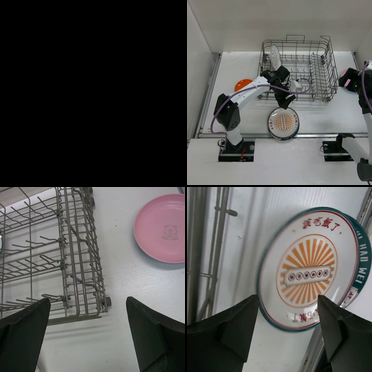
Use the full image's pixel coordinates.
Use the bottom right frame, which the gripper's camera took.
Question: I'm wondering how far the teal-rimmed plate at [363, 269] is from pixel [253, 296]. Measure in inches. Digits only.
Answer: 8.8

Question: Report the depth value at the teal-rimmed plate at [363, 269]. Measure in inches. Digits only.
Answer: 10.6

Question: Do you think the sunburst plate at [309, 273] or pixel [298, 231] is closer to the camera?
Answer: pixel [298, 231]

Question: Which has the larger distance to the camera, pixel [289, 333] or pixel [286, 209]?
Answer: pixel [289, 333]

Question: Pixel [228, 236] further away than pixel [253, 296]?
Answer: yes

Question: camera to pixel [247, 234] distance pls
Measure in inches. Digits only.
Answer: 8.9

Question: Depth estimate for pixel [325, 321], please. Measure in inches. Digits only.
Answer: 4.3

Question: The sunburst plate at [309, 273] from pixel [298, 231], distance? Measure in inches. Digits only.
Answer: 2.8

